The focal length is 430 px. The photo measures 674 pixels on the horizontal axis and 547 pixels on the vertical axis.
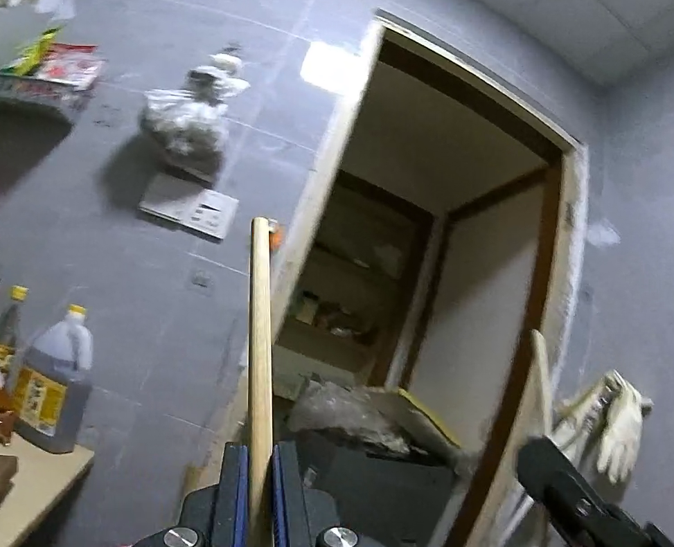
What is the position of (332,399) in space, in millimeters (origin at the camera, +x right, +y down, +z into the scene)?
(-10, 405, 1340)

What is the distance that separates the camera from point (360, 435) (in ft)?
4.27

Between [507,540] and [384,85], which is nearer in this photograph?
[507,540]

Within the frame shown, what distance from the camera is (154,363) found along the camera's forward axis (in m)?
0.71

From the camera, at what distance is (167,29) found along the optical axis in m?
0.82

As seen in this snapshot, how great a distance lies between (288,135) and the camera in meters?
0.86

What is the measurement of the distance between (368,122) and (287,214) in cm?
132.2

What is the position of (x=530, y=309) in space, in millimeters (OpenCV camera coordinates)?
(562, 82, 1137)

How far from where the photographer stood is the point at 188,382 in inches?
28.49

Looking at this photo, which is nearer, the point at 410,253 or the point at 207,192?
the point at 207,192

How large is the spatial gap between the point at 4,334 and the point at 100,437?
274mm

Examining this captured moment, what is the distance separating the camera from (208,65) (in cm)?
75.9

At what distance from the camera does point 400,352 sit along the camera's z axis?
7.018 feet

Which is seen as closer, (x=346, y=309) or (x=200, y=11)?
(x=200, y=11)

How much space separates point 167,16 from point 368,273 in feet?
5.45

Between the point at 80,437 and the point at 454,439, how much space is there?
3.736ft

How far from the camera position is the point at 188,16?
84.2 centimetres

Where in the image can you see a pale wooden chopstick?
(261, 351)
